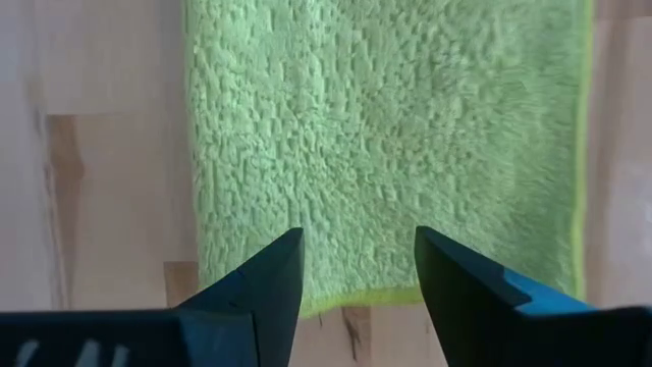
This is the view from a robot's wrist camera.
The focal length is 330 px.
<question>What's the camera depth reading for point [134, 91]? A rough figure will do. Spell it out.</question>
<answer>Thirteen centimetres.</answer>
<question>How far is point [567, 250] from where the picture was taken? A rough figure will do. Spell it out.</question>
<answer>Thirteen centimetres.</answer>
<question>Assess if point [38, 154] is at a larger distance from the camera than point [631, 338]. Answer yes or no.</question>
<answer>Yes.</answer>
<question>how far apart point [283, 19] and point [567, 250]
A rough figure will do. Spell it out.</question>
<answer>Fourteen centimetres.</answer>
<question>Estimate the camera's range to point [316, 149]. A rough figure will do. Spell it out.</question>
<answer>Thirteen centimetres.</answer>
